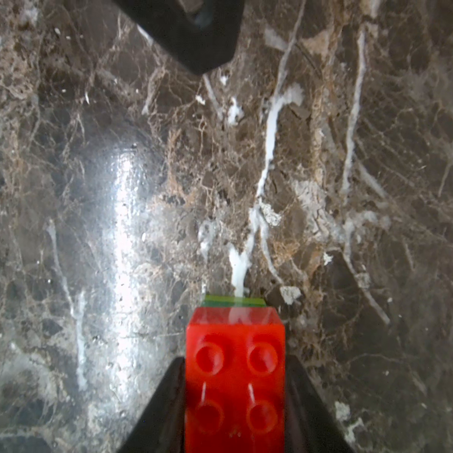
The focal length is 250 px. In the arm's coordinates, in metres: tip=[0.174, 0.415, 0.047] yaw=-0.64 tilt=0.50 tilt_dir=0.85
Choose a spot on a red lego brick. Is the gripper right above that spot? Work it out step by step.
Red lego brick: pixel (235, 337)
Spot straight below the gripper: (237, 370)
Error right in the image ≈ -0.002 m
Error up in the image ≈ 0.017 m
Image right, in the arm's axes = (cos(yaw), sin(yaw)) = (cos(-0.64), sin(-0.64)) = (0.802, -0.597)
Image up, in the arm's axes = (-sin(yaw), cos(yaw)) = (0.597, 0.802)
Move = error right × image right + error up × image up = -0.002 × (0.802, -0.597) + 0.017 × (0.597, 0.802) = (0.009, 0.015) m
Goal = tip + move = (0.174, 0.415) + (0.009, 0.015) = (0.183, 0.430) m
Length of the move = √(0.009² + 0.015²) = 0.017 m
Lined up (within 0.02 m)? 0.017 < 0.02, so yes
